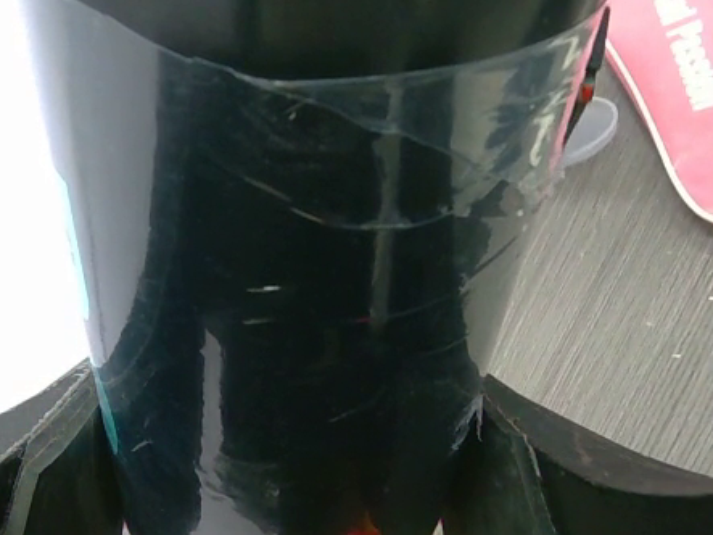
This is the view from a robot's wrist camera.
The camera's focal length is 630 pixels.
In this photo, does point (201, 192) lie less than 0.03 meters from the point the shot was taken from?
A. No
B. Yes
A.
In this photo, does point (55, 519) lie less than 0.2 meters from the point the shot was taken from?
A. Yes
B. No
A.
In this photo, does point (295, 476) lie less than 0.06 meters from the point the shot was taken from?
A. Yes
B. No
B.
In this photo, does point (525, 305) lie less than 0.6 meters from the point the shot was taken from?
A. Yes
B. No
A.
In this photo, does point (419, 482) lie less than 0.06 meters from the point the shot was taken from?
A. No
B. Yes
A.
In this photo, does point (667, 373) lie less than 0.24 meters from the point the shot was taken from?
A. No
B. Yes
A.
